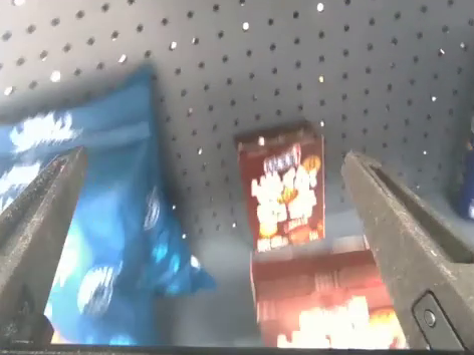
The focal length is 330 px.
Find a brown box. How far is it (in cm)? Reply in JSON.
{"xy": [281, 158], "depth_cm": 36.5}
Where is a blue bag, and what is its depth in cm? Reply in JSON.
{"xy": [127, 261], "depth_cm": 28.1}
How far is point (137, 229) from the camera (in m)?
0.286
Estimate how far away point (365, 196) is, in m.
0.103
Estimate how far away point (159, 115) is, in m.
0.361
